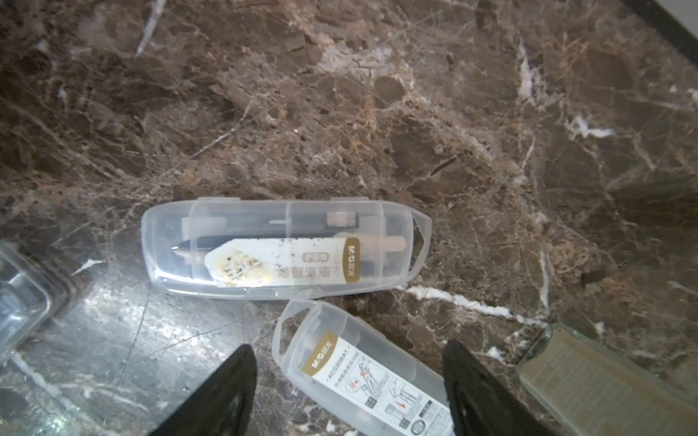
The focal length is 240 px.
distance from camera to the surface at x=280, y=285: 0.12 m
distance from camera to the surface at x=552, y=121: 0.14 m
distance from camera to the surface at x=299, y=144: 0.13 m
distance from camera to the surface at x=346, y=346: 0.12 m
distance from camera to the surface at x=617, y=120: 0.14 m
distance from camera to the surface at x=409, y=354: 0.13 m
